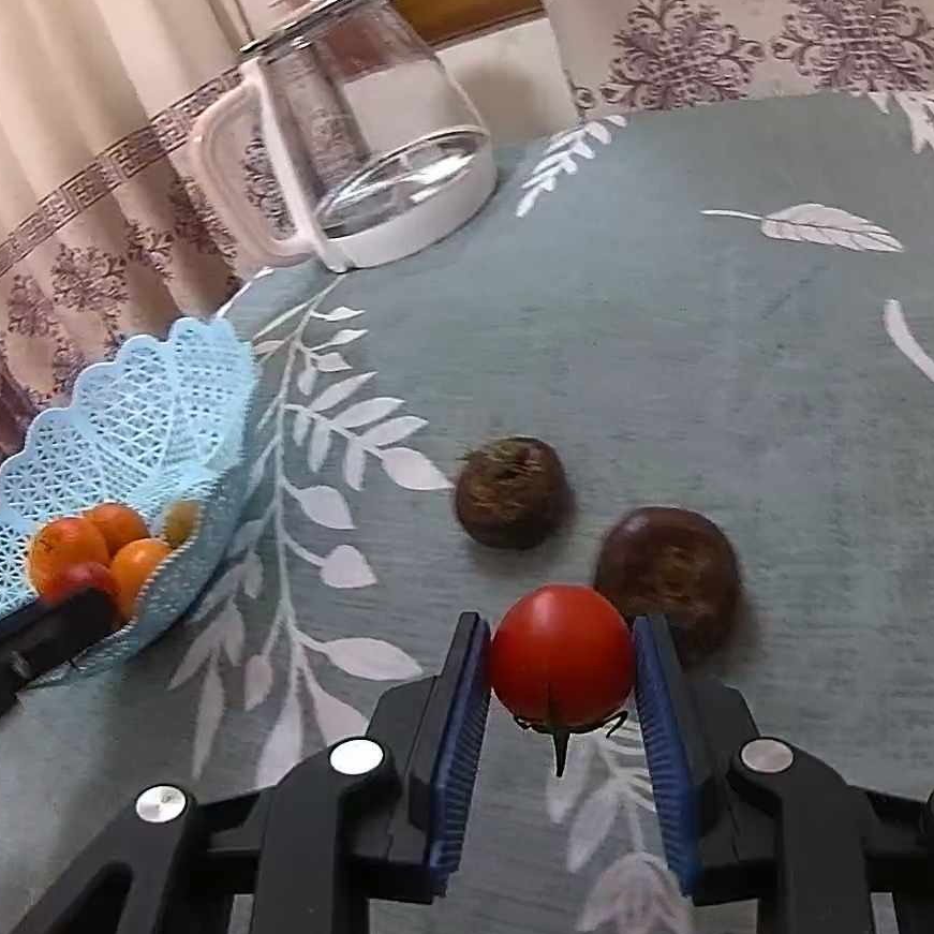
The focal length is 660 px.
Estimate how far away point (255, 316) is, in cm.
44.0
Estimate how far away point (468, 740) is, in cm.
9.3
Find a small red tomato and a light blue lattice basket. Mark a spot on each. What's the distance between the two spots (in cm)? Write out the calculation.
Small red tomato: pixel (564, 643), depth ≈ 11.2 cm
Light blue lattice basket: pixel (152, 426), depth ≈ 33.5 cm
Offset in the image plane ≈ 24.7 cm
Depth offset = 33.5 - 11.2 = 22.3 cm
Distance = √(offset in the image plane² + depth offset²) = √(24.7² + 22.3²) = 33.3 cm
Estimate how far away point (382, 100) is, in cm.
39.9
